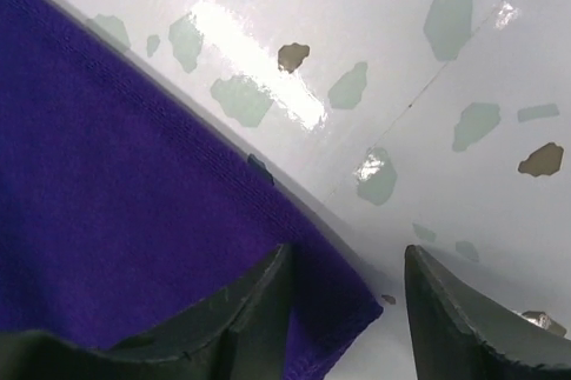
- If the hand keeps moving straight where it points, how far until the fingertips are level with the purple cloth at (111, 210) in cm?
- ~3.1 cm
- The purple cloth at (111, 210) sideways from the fingers: how far in cm?
- 9.4 cm to the left
